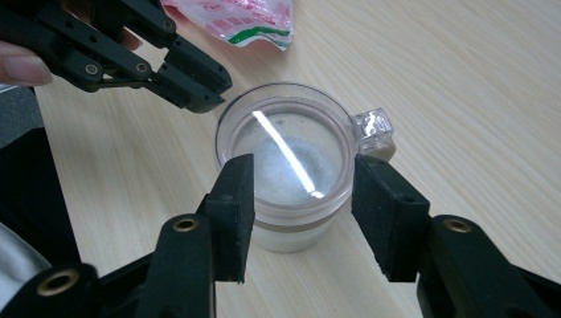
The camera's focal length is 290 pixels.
(1) Which one's further back, pixel (256, 270) or the jar at pixel (285, 159)? Answer in JSON.
Solution: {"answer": "pixel (256, 270)"}
(2) Which one's further back, pixel (429, 293) or pixel (176, 82)? Answer in JSON.
Solution: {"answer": "pixel (176, 82)"}
(3) Which one's further back, pixel (187, 127) or pixel (254, 260)? Answer in JSON.
Solution: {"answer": "pixel (187, 127)"}
(4) From the camera's point of view, is pixel (504, 92) more than 19 cm away? Answer in JSON.
Solution: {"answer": true}
(5) Work out how far pixel (159, 155) is from the camera's viewpoint. [centimeters] Answer in JSON.
Solution: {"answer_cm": 26.0}
